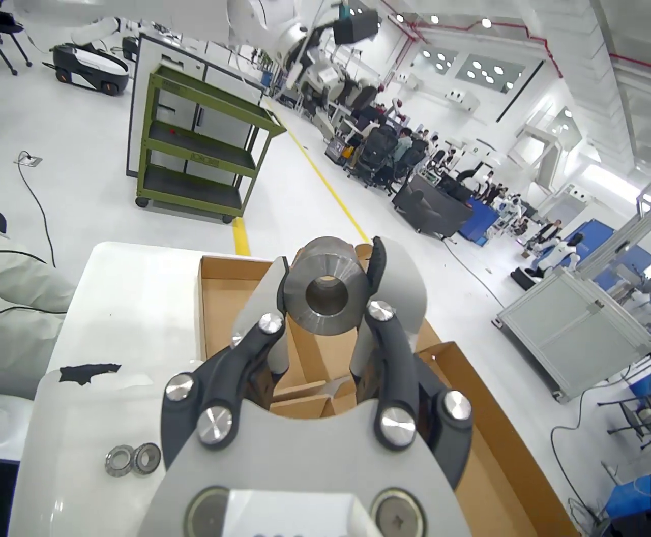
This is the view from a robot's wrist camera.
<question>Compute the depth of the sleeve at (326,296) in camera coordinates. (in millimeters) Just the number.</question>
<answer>116</answer>
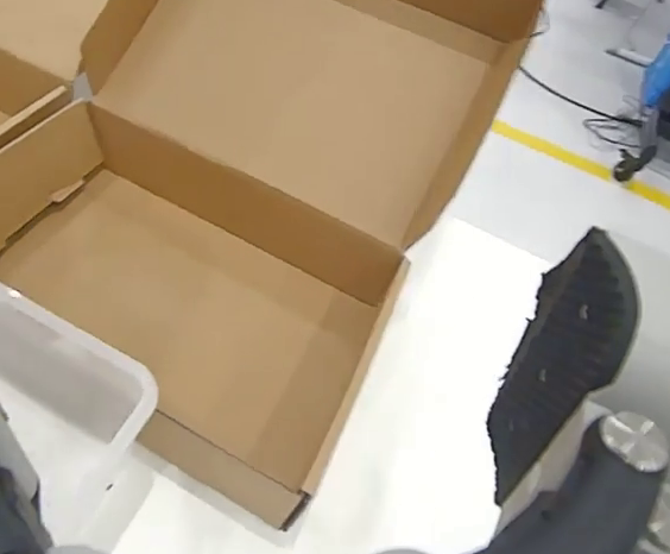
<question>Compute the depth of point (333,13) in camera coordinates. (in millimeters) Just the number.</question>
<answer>465</answer>
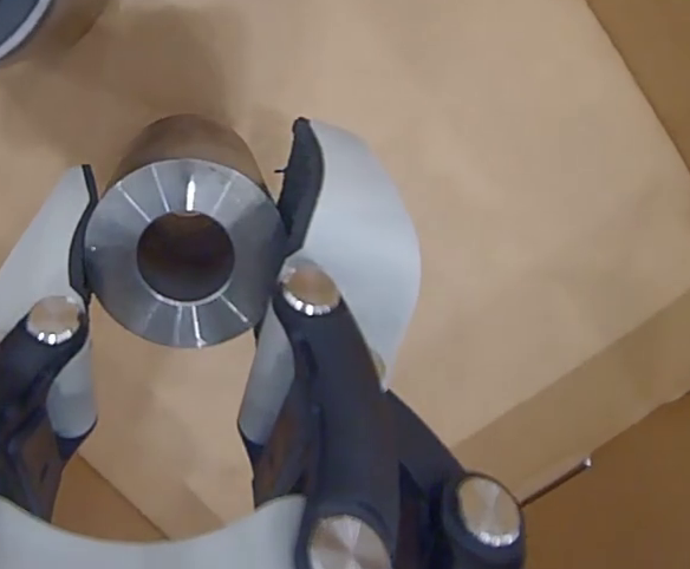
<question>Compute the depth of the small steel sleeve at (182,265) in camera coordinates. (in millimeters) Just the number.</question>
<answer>106</answer>
